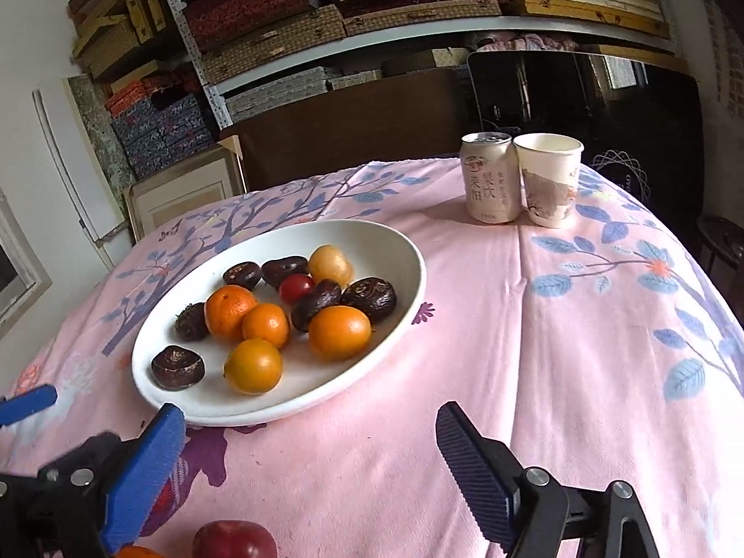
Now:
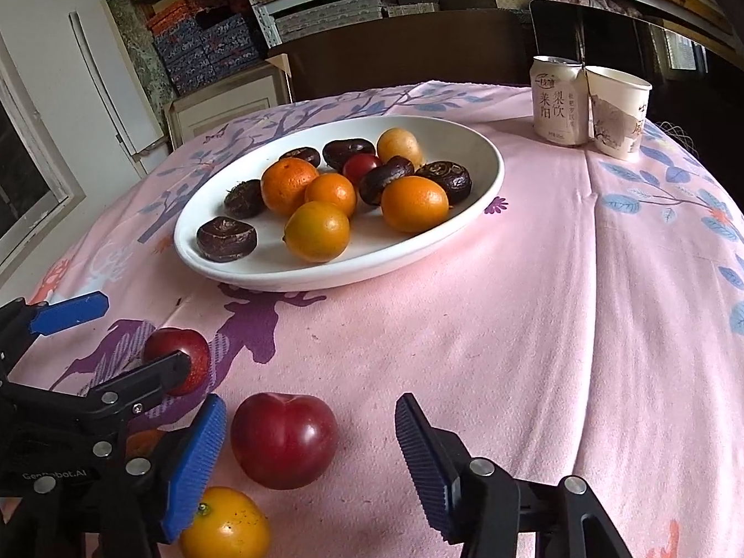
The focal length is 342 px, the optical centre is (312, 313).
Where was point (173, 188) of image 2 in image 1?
[131, 295]
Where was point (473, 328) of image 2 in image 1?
[393, 448]
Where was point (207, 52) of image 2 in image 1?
[162, 134]
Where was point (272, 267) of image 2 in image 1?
[218, 398]
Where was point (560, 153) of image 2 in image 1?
[493, 234]
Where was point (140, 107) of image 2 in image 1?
[101, 191]
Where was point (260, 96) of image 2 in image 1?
[214, 179]
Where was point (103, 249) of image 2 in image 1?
[71, 358]
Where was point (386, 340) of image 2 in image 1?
[318, 465]
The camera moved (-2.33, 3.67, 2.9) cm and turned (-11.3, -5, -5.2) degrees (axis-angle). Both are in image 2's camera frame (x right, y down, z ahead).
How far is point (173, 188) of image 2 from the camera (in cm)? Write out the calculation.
Same point in image 1: (131, 295)
Lens distortion: too large to triangulate
Estimated depth ≈ 44.3 cm
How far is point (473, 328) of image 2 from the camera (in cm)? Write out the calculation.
Same point in image 1: (393, 448)
Lens distortion: too large to triangulate
Estimated depth ≈ 15.3 cm
